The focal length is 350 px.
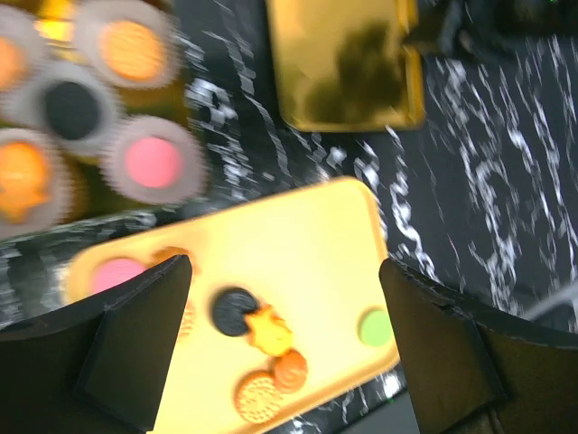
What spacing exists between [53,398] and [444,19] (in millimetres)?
385

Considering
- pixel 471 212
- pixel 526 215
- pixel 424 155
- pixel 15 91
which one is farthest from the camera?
pixel 526 215

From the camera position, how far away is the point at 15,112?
255mm

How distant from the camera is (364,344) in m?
0.396

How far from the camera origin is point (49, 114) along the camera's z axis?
0.271 m

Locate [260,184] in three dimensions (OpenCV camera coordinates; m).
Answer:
(-0.030, -0.035, 0.354)

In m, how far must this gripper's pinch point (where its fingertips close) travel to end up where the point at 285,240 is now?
0.212

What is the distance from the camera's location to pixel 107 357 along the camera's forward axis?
8.2 cm

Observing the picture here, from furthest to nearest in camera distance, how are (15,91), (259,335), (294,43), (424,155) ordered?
(424,155)
(294,43)
(259,335)
(15,91)

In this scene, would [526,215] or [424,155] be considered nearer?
[424,155]

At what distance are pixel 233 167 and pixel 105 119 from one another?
0.116 metres

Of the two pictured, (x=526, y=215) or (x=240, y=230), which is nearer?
(x=240, y=230)

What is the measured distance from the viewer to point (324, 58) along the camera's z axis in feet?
1.229

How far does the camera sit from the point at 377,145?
402 millimetres

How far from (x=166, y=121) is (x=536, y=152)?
498 millimetres

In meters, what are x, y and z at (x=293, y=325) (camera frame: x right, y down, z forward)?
(0.003, 0.109, 0.366)

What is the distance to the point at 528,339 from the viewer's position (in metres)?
0.067

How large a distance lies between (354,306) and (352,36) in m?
0.298

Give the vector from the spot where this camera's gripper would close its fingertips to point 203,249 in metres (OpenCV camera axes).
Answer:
(-0.080, 0.008, 0.183)

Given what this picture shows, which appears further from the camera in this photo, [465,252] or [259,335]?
[465,252]

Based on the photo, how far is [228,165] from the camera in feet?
1.122

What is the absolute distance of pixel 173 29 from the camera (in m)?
0.321

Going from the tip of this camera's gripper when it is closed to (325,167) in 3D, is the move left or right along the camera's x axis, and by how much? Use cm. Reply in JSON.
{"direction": "right", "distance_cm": 4.0}

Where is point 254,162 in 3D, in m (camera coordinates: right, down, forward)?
(-0.036, -0.058, 0.351)

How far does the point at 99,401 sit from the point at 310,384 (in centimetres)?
33.1

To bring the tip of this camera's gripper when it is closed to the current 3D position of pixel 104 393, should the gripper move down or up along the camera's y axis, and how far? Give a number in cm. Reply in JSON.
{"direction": "down", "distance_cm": 2.1}
